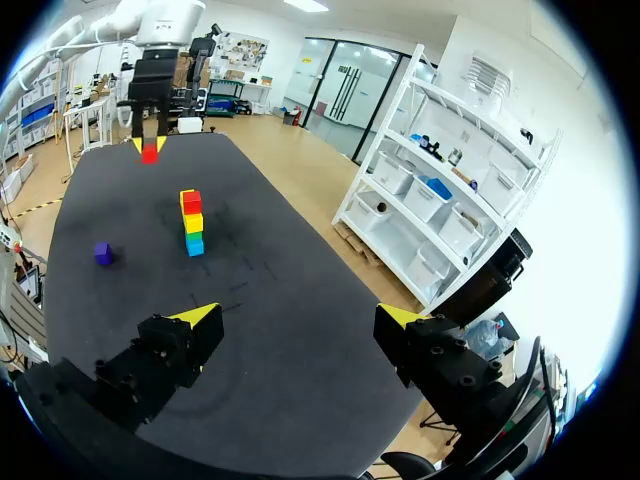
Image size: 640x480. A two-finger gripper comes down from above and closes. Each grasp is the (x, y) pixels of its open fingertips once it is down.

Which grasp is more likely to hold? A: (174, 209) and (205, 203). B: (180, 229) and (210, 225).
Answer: A

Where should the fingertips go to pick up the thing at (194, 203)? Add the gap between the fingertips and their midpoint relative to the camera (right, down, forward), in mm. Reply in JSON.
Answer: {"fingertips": [[177, 214], [205, 210]], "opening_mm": 53, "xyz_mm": [-201, -36, 333]}

